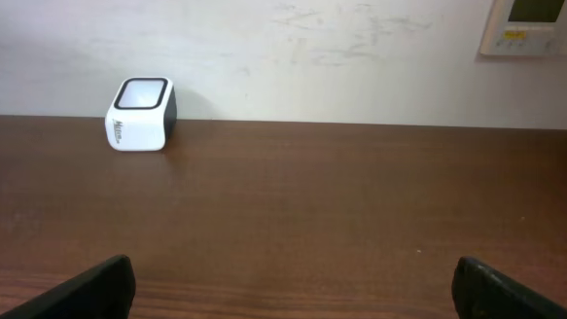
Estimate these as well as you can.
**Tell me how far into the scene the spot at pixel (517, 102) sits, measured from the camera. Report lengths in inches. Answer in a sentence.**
Along the camera's viewing axis, the spot at pixel (517, 102) is 23.6 inches out.

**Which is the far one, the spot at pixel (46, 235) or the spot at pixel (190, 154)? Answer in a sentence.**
Between the spot at pixel (190, 154) and the spot at pixel (46, 235), the one that lies farther from the camera is the spot at pixel (190, 154).

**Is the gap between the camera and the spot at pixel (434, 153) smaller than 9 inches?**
no

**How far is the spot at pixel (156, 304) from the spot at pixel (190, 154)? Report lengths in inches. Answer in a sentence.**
The spot at pixel (190, 154) lies at a distance from the spot at pixel (156, 304) of about 10.8 inches.

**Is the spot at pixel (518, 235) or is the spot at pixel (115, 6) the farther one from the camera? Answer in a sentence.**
Of the spot at pixel (518, 235) and the spot at pixel (115, 6), the one sitting further away is the spot at pixel (115, 6).

